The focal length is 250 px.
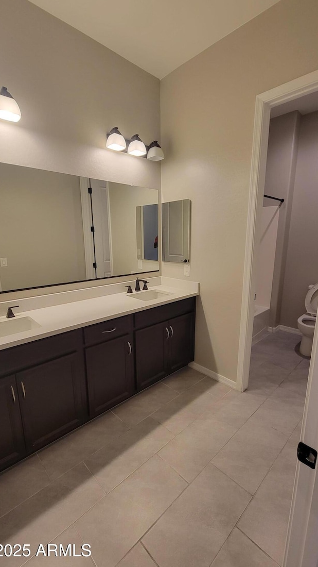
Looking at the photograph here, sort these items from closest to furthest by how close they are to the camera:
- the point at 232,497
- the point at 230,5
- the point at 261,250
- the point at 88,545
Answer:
1. the point at 88,545
2. the point at 232,497
3. the point at 230,5
4. the point at 261,250

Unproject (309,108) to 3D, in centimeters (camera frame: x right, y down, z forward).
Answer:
(180, -209, 303)

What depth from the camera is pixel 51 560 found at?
1.12m

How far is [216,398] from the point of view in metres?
2.21

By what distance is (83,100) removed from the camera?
204 cm

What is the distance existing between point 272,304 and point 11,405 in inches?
132

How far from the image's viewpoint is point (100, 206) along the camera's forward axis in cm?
228

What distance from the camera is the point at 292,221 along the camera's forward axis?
3431 millimetres

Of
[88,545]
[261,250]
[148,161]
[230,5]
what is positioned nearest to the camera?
[88,545]

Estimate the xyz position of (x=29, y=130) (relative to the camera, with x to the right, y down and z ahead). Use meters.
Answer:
(-0.92, -1.09, 1.79)

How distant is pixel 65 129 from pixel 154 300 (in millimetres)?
1542

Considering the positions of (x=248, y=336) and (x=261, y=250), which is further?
(x=261, y=250)

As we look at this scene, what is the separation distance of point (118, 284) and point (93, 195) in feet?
2.79

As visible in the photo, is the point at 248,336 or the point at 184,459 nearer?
the point at 184,459

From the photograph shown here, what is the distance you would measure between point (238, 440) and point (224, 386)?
0.65 m

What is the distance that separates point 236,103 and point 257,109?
0.21 metres

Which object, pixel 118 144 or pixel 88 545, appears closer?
pixel 88 545

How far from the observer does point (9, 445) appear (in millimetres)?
1483

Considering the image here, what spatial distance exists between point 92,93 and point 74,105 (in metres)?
0.22

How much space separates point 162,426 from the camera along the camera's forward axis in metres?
1.88

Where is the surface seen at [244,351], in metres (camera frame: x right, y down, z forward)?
(0.75, 0.60, 2.22)

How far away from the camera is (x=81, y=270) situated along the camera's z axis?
222 cm

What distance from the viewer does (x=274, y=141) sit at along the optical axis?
3.34 meters
